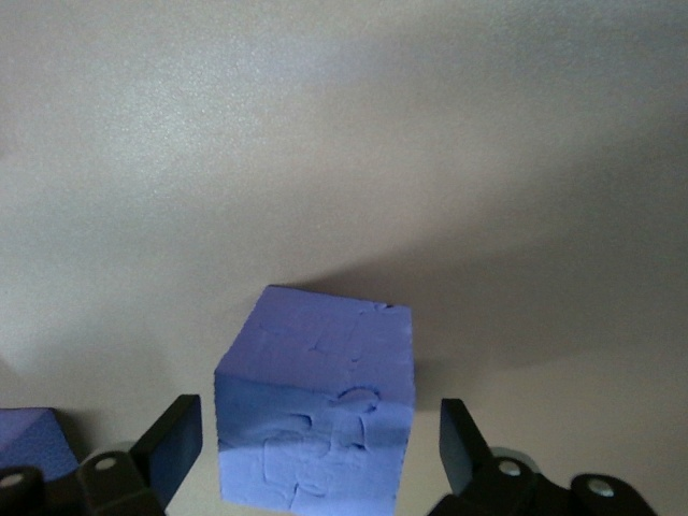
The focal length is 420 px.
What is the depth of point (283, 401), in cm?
12.4
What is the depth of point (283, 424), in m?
0.127
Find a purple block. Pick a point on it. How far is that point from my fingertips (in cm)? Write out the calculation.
Where the fingertips would meet: pixel (321, 420), depth ≈ 16.4 cm
Purple block: pixel (316, 392), depth ≈ 12.1 cm
Forward = object depth - fingertip depth = 12.1 - 16.4 = -4.3 cm
Right of the fingertips ≈ 0.1 cm
Down from the fingertips ≈ -2.4 cm
Total distance = √(forward² + right² + down²) = √((-4.3)² + 0.1² + (-2.4)²) = 4.9 cm
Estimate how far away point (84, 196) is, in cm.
17.1
